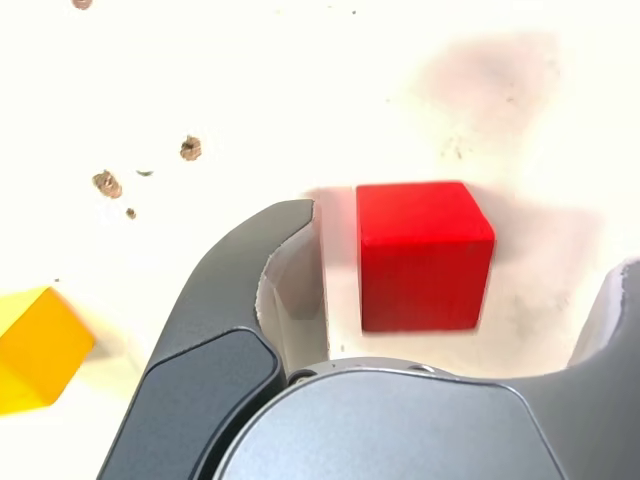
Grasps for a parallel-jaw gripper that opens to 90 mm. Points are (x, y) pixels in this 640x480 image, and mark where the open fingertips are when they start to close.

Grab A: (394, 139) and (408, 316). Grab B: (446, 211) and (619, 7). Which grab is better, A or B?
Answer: A

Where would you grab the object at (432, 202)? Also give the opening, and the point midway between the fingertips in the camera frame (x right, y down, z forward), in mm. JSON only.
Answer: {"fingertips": [[339, 292], [458, 149]], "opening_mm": 72, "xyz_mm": [28, -4, 143]}

